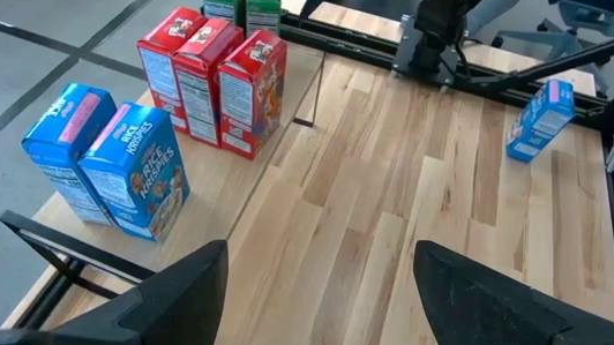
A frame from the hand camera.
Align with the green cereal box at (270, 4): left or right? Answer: left
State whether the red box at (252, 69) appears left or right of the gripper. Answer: left
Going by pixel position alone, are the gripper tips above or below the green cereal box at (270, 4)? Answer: below
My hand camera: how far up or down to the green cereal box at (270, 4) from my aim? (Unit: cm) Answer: 11.3 up
